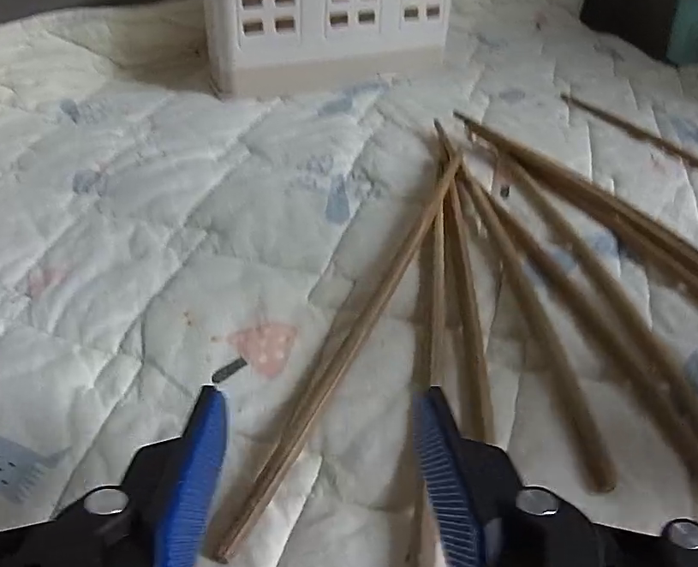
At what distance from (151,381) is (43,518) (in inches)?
2.56

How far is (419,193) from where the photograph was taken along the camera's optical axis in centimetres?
27.4

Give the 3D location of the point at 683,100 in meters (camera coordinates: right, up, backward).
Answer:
(0.319, 0.169, -0.405)

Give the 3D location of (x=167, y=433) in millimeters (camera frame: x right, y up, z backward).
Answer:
(-61, -51, -166)

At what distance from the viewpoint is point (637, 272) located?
0.24 m

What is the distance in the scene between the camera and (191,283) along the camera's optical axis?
21.8 cm

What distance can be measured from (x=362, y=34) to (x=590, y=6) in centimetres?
43.7

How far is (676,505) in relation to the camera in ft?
0.48

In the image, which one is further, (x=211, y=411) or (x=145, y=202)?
(x=145, y=202)

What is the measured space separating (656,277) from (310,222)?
17.6 centimetres

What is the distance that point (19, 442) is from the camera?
0.15 m

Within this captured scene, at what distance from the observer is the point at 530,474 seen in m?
0.16

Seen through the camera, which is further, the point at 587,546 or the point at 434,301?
the point at 434,301

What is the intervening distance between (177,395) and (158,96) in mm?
266

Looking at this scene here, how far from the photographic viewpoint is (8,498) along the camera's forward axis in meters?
0.14

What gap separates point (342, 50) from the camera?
35.8 centimetres

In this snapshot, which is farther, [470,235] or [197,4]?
[197,4]

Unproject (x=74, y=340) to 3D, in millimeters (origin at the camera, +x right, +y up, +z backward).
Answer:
(-110, -24, -191)

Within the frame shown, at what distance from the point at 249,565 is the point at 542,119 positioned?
33.9 centimetres

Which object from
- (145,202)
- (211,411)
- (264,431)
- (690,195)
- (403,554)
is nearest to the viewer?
(211,411)

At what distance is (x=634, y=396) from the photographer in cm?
18.3

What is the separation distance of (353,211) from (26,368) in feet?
0.55

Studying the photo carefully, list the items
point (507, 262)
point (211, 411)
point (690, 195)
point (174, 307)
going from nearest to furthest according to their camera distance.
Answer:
point (211, 411), point (174, 307), point (507, 262), point (690, 195)
